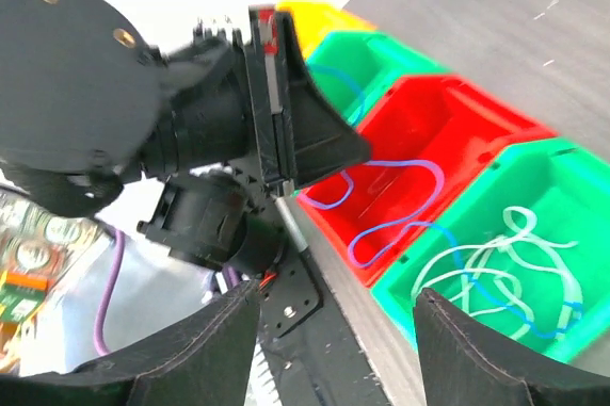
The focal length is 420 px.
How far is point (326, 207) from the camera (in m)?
0.38
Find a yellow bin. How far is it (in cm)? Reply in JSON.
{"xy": [316, 18], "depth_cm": 48.6}
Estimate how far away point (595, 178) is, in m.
0.28
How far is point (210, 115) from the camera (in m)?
0.21
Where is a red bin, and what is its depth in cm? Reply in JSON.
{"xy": [439, 119], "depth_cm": 38.9}
